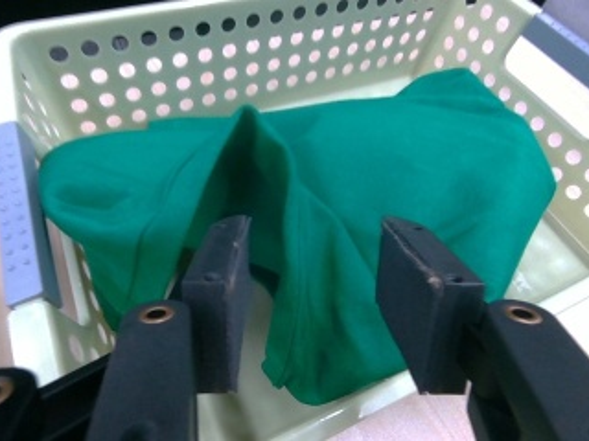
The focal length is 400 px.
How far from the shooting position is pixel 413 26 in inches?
11.35

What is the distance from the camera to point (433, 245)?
8.7 centimetres

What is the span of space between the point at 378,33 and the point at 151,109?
6.39 inches

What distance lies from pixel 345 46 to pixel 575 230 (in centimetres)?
18.8

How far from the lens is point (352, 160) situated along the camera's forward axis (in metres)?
0.183

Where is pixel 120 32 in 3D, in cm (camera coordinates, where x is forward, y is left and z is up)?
(19.9, 8.9, 9.6)

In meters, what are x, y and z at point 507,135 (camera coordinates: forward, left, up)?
(0.205, -0.107, 0.043)

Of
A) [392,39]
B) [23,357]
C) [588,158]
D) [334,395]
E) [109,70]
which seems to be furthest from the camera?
[392,39]

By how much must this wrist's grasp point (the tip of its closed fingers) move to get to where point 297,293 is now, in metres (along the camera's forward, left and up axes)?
(0.009, 0.003, -0.015)

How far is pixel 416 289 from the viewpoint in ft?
0.259

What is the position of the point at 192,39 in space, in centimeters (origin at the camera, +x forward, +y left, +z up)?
(22.0, 5.7, 10.1)

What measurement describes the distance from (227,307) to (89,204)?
0.077 metres

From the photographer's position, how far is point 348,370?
0.129 m

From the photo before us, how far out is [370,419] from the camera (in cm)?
18.3

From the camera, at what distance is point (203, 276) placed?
0.070 meters

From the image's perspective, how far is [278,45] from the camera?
0.250 meters

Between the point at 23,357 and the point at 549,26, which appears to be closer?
the point at 23,357

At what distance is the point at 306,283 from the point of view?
131mm

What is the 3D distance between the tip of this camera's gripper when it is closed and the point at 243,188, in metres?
0.033

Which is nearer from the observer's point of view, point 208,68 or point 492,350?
point 492,350

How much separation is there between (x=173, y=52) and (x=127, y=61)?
0.083ft

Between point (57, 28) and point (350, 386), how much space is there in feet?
0.665

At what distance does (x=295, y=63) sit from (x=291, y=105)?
0.110 ft

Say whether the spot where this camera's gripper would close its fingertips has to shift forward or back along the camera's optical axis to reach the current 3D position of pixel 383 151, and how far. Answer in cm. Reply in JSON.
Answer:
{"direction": "forward", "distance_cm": 7.4}

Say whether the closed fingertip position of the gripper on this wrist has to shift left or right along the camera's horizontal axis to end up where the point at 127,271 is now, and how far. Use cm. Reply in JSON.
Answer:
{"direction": "left", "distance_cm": 5.0}

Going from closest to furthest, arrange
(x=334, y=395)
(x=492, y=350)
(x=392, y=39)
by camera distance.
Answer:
1. (x=492, y=350)
2. (x=334, y=395)
3. (x=392, y=39)

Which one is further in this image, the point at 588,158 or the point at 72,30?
the point at 588,158
